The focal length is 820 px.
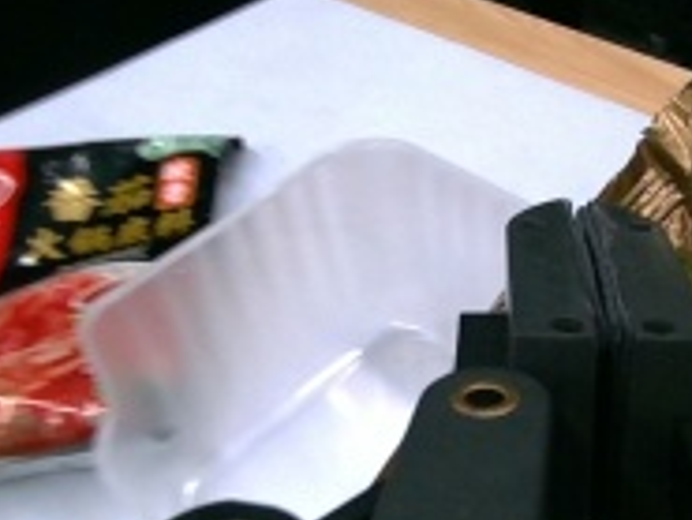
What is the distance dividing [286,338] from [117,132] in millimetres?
243

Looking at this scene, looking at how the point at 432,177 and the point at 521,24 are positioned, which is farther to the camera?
the point at 521,24

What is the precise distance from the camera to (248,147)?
480 millimetres

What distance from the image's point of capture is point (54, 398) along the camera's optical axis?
0.315 m

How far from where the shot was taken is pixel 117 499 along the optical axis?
322 mm

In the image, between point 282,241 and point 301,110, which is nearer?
point 282,241

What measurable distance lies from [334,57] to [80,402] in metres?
0.304

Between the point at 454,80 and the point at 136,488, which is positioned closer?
the point at 136,488

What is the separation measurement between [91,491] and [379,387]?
0.112 meters

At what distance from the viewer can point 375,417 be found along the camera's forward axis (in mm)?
324

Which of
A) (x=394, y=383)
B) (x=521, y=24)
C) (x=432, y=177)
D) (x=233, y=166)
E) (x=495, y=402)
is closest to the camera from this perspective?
(x=495, y=402)

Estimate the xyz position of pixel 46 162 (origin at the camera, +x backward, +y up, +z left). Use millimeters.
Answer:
(-439, 49, 145)

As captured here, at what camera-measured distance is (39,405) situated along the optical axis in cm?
31.4

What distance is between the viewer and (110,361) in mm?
273

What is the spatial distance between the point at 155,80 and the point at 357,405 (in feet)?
1.025

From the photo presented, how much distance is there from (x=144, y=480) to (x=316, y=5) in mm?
405

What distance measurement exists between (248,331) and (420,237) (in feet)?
0.237

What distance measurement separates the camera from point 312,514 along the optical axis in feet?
0.980

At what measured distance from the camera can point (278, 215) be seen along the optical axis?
295 mm

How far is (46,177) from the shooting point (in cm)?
43.2

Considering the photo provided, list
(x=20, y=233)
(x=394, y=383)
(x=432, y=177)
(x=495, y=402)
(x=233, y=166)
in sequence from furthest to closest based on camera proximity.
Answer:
(x=233, y=166) → (x=20, y=233) → (x=394, y=383) → (x=432, y=177) → (x=495, y=402)

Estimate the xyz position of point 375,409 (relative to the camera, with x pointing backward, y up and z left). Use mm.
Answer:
(-326, -59, -13)

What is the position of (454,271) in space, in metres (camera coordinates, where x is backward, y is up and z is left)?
(-0.312, -0.004, -0.042)
